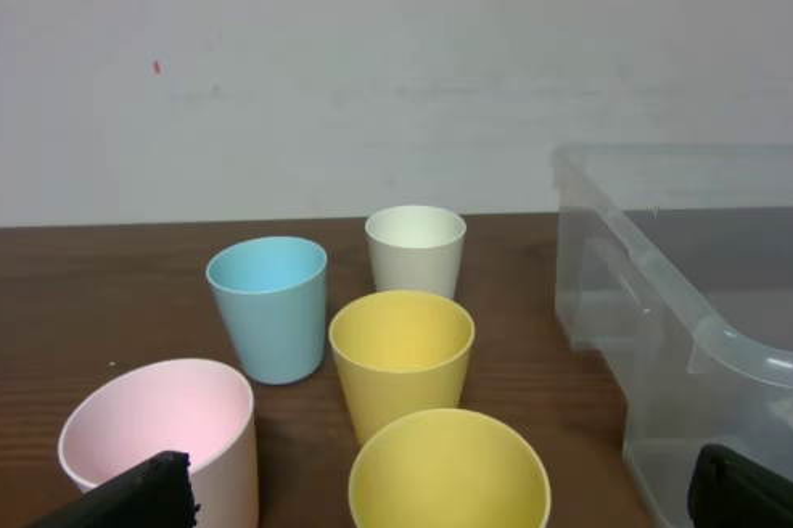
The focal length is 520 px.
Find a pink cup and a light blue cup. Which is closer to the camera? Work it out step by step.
Pink cup: at (176, 408), depth: about 25.9 cm
Light blue cup: at (264, 274), depth: about 36.3 cm
Comparison: 25.9 < 36.3
Closer: pink cup
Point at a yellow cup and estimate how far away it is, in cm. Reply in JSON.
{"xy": [401, 332], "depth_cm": 31.8}
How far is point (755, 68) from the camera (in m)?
0.551
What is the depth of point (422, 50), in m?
0.514
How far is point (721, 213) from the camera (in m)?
0.420
